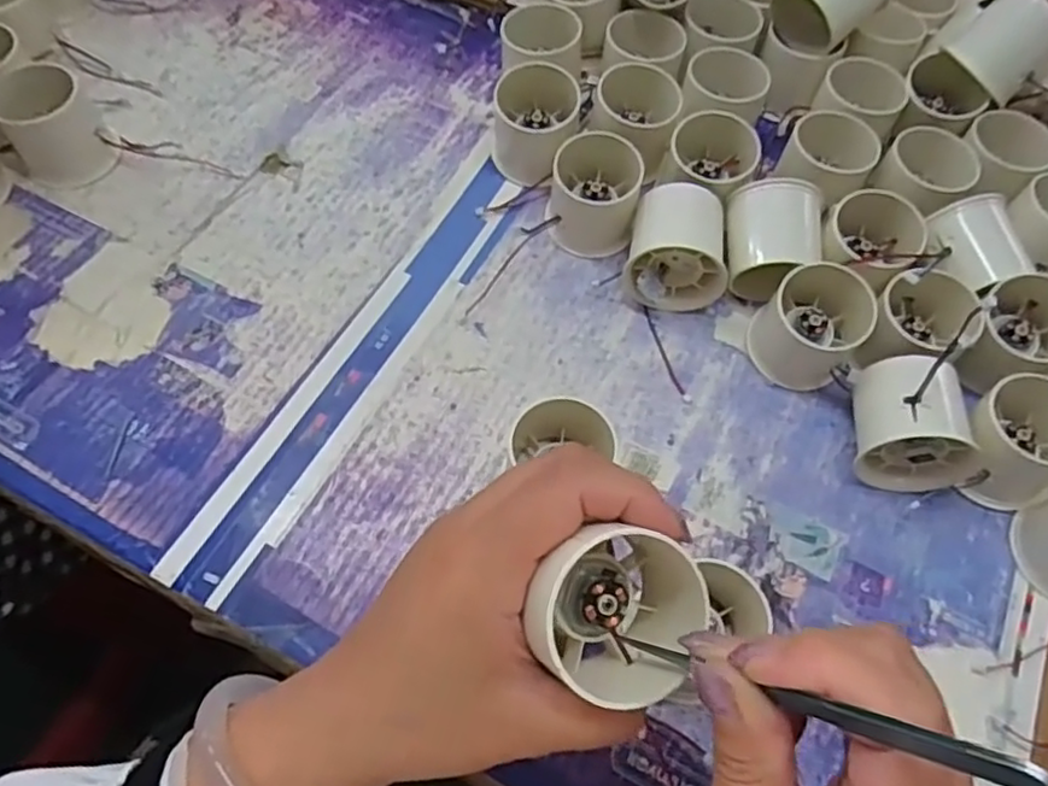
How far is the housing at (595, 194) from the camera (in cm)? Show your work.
Endpoints: (596, 130), (596, 258)
Actual size: about 7.8 cm
Size in the image = 258 - 130 = 128 px
Focal length: about 750 px
Depth = focal length * actual size / size in the image = 750 * 7.8 / 128 = 45.7 cm
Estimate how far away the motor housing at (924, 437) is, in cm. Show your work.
Endpoints: (916, 355), (916, 492)
Actual size: about 7.0 cm
Size in the image = 492 - 355 = 137 px
Depth = focal length * actual size / size in the image = 750 * 7.0 / 137 = 38.3 cm
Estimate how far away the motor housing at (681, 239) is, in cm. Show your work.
Endpoints: (675, 182), (675, 312)
Actual size: about 7.5 cm
Size in the image = 312 - 182 = 130 px
Depth = focal length * actual size / size in the image = 750 * 7.5 / 130 = 43.3 cm
